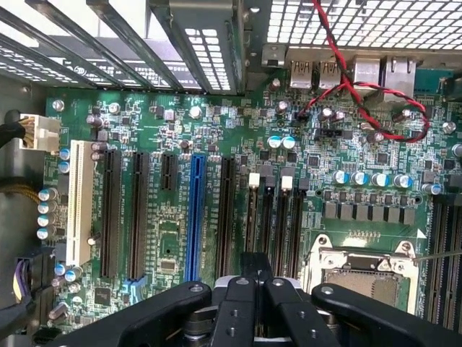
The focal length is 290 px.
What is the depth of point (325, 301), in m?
0.098
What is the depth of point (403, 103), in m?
0.163
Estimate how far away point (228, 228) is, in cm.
19.6
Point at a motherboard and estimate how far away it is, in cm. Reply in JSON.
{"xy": [172, 184], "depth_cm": 19.5}
